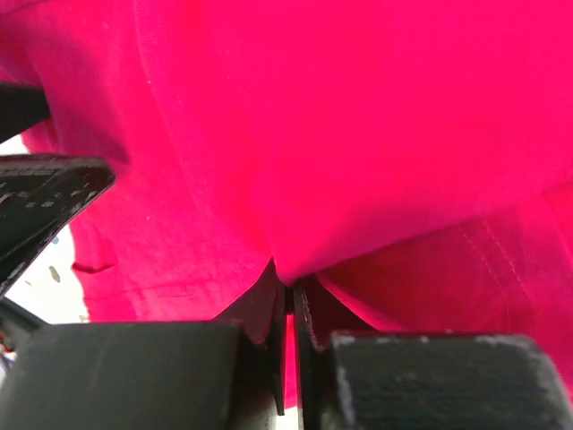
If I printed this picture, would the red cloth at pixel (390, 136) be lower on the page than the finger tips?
no

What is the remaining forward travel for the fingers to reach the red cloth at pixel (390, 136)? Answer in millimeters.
10

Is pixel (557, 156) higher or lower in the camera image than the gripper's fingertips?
higher

